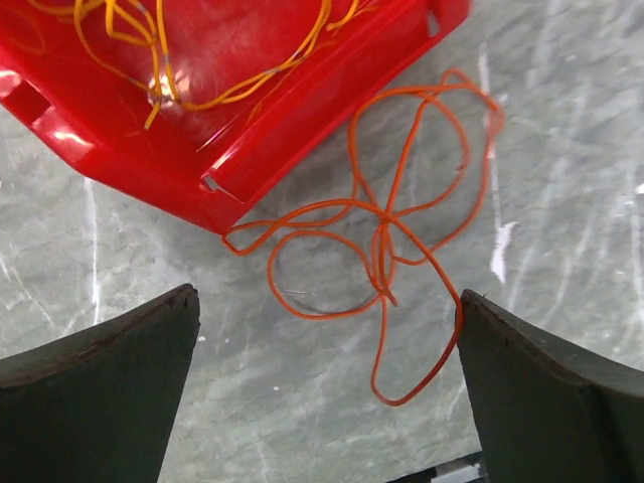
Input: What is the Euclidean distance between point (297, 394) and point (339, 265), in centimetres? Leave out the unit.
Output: 7.0
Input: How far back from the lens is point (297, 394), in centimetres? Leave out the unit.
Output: 21.6
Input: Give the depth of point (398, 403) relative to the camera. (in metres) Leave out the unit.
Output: 0.228
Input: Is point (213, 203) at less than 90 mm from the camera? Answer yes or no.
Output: no
